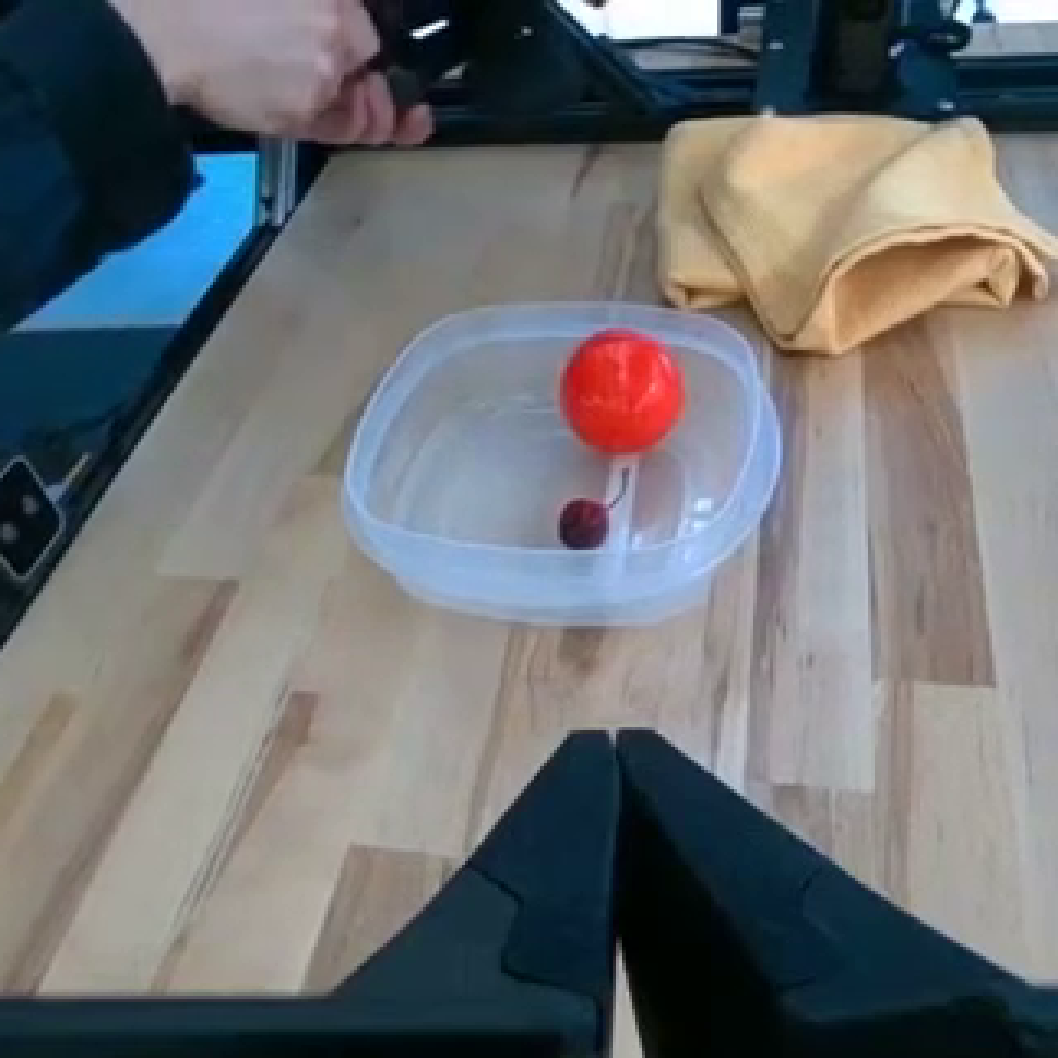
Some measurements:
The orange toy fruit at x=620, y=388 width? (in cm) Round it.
5
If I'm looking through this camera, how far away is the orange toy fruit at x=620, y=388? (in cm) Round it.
46
